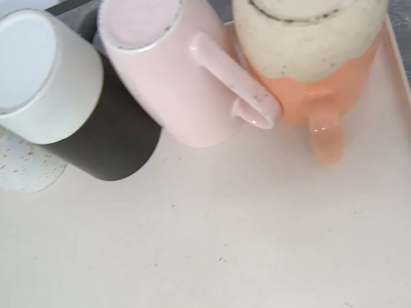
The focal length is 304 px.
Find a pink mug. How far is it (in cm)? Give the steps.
Pixel: (164, 74)
Opposite edges: (133, 95), (224, 31)
Size in the image = √((224 - 133)² + (95 - 31)²) = 111 px
Real size ≈ 6.6 cm
Distance = focal length × real size / size in the image = 304 × 6.6 / 111 = 18.1 cm
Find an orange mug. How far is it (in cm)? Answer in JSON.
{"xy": [317, 58], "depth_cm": 16.0}
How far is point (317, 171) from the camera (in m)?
0.225
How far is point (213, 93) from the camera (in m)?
0.196
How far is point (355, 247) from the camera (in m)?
0.209
